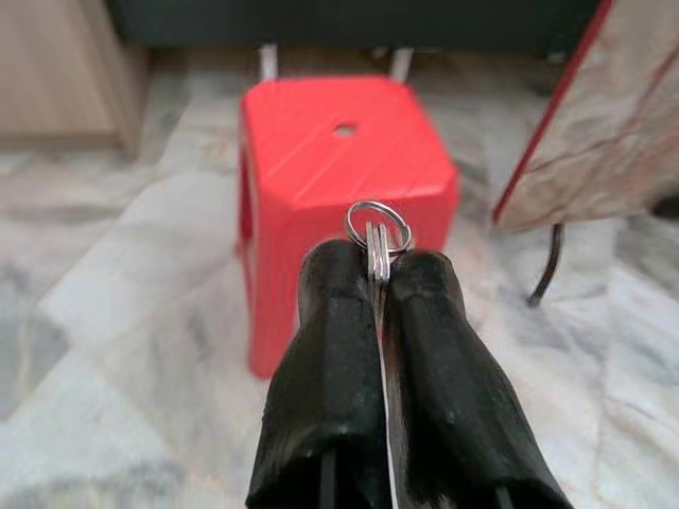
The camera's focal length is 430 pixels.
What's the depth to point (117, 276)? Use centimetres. Point (117, 276) sits about 93.7 centimetres away.
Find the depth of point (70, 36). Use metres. It's roughly 0.867 metres from the lens.
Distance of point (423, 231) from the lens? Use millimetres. It's about 591 millimetres away.
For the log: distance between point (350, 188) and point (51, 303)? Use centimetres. Around 73.0 centimetres, point to point.
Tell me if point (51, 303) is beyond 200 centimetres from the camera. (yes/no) no
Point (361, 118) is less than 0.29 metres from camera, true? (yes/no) no
